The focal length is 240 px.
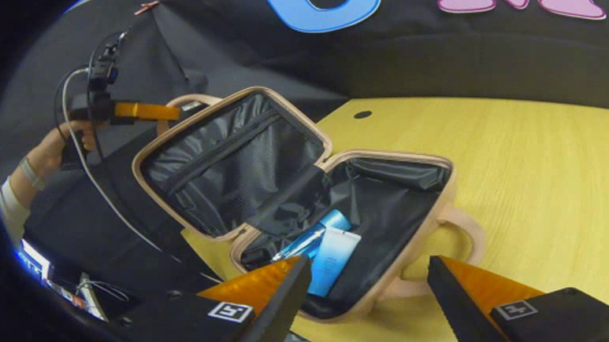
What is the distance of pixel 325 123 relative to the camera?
72.6 cm

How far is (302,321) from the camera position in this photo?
262 mm

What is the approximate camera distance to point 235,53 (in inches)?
25.94

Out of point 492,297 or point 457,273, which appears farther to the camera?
point 457,273

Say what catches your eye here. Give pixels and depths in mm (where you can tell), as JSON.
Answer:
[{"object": "beige suitcase", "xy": [406, 277]}, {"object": "base handle", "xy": [467, 237]}, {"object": "pale tube", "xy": [335, 256], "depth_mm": 299}, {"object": "cable", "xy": [99, 189]}, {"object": "wooden table", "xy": [565, 193]}, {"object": "blue tube", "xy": [309, 240], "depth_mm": 331}]

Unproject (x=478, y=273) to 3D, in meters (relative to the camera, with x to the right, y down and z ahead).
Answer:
(0.090, 0.064, 0.090)

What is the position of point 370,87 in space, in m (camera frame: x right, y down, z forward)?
(0.192, -0.297, 0.678)

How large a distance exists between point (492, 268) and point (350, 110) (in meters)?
0.635

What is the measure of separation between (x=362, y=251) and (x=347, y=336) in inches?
5.65

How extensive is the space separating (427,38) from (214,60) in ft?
2.085

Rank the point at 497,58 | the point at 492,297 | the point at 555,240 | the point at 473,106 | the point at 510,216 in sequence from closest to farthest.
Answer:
1. the point at 492,297
2. the point at 555,240
3. the point at 510,216
4. the point at 497,58
5. the point at 473,106

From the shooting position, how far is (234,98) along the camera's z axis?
1.337ft

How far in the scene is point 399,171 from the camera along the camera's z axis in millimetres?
343

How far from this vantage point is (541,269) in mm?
143

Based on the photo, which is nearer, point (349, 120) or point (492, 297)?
point (492, 297)

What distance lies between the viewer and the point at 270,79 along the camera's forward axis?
2.491 ft

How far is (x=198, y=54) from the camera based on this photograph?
0.624 meters

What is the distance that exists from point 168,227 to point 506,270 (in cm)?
124.2
